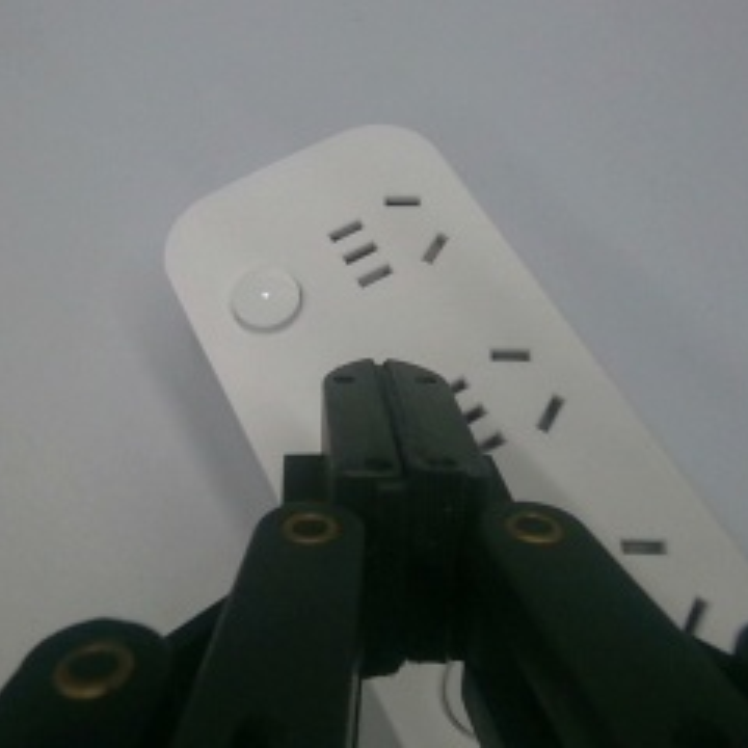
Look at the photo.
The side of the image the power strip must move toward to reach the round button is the left.
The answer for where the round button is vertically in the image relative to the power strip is up.
